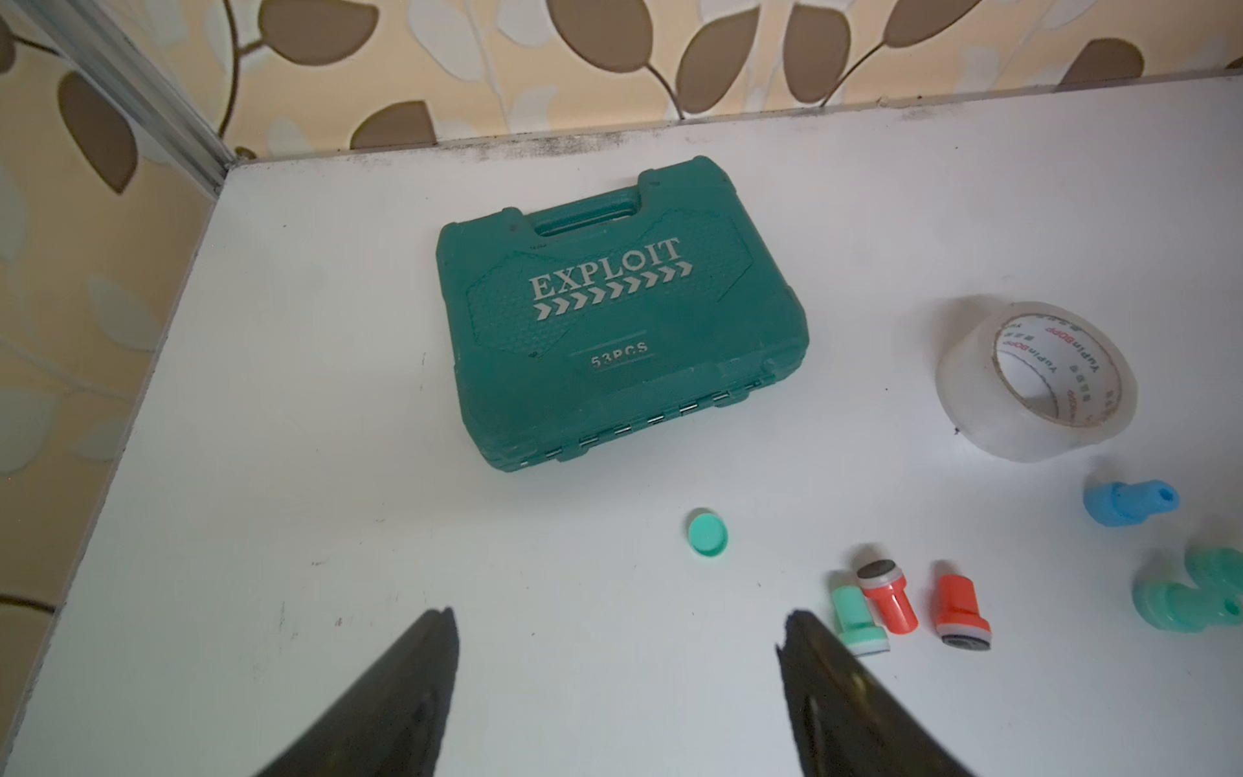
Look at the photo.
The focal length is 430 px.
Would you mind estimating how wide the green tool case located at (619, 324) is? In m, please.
0.238 m
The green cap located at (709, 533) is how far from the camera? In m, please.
0.294 m
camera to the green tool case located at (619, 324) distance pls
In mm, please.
302 mm
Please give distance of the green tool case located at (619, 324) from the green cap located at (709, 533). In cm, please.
14.8 cm
